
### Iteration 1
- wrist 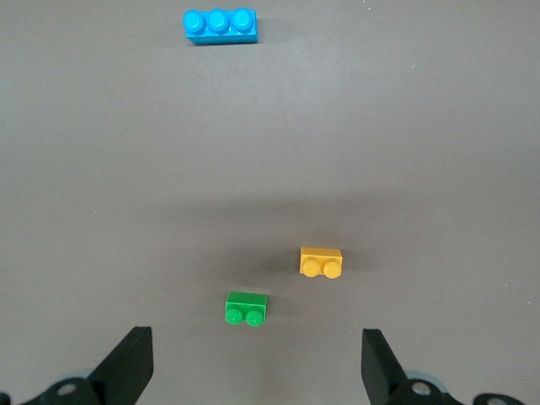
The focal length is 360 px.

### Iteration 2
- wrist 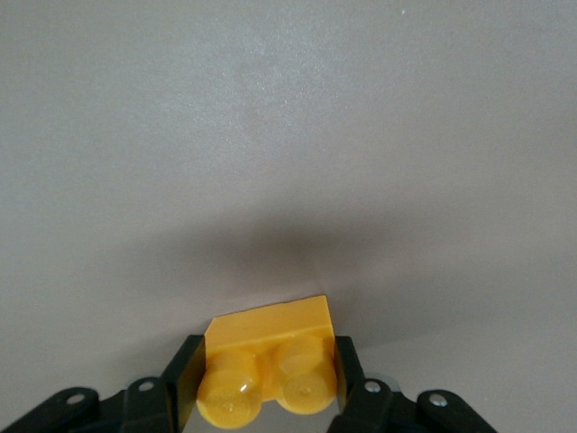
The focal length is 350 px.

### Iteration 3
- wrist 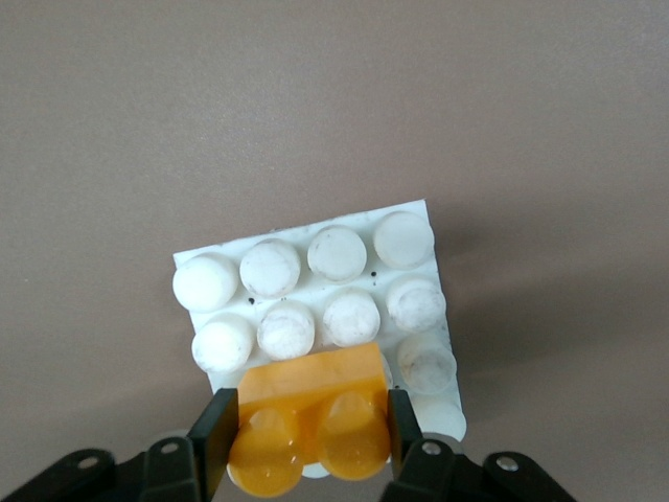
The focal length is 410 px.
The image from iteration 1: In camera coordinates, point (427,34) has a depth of 493 mm.
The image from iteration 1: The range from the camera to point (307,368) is 615 mm.
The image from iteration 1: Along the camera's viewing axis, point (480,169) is 530 mm out.
